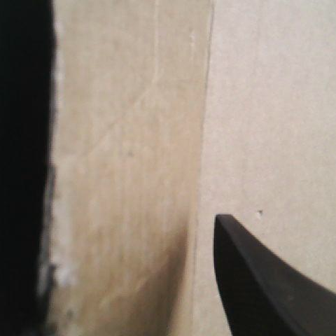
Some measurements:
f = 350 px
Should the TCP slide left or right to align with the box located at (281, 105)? right
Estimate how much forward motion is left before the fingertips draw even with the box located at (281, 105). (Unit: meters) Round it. 0.08 meters
